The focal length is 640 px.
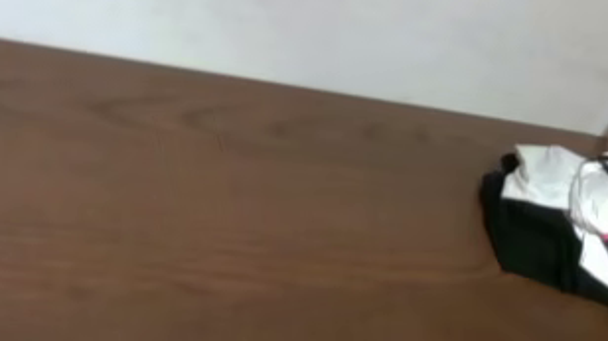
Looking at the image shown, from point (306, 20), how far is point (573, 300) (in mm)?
481

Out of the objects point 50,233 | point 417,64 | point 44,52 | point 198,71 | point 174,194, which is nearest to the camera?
point 50,233

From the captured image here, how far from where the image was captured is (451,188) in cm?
83.4

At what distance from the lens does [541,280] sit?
73.7cm

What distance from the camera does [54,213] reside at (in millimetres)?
575

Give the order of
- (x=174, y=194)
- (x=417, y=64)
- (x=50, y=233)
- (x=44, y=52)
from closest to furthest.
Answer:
(x=50, y=233)
(x=174, y=194)
(x=44, y=52)
(x=417, y=64)

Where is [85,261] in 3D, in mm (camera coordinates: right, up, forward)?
(-172, -74, 547)

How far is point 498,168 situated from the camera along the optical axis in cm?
91.7

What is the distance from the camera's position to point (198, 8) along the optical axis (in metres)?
0.78

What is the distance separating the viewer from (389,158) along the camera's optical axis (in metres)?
0.83

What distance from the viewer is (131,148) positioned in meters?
0.68

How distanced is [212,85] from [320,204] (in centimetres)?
21.7

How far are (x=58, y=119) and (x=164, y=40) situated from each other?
0.586ft

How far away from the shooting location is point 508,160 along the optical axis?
2.844 feet

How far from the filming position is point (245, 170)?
710 millimetres

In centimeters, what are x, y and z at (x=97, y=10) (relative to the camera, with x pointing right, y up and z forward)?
(-22.0, 17.4, 74.9)

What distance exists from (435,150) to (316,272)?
344 mm

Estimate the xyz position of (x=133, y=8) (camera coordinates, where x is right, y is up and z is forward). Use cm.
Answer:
(-18.6, 18.0, 76.0)

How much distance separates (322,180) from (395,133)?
0.635 feet

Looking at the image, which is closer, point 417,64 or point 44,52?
point 44,52

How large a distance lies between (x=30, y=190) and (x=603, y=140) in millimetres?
987

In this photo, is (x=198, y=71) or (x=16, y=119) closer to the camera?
(x=16, y=119)

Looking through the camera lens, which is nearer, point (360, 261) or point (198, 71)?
point (360, 261)
